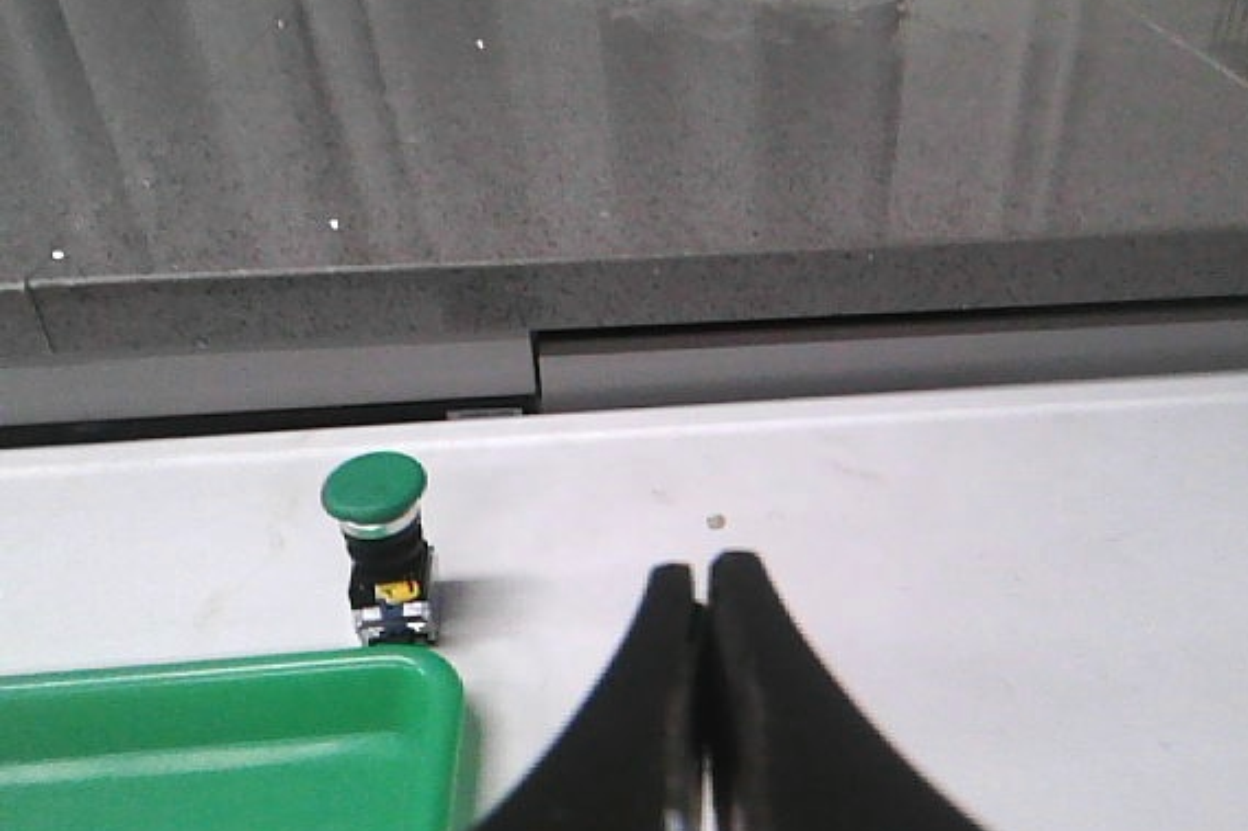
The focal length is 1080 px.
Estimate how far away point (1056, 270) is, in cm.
53.8
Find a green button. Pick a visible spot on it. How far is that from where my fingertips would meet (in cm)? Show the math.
Where the fingertips would meet: at (722, 641), depth ≈ 11.7 cm
Green button: at (373, 490), depth ≈ 40.5 cm
Ahead = object depth - fingertip depth = 40.5 - 11.7 = 28.8 cm
Right of the fingertips ≈ -12.3 cm
Down from the fingertips ≈ 2.2 cm
Straight-line distance = sqrt(ahead^2 + right^2 + down^2) = sqrt(28.8^2 + (-12.3)^2 + 2.2^2) = 31.4 cm
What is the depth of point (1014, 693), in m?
0.417
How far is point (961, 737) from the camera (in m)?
0.401
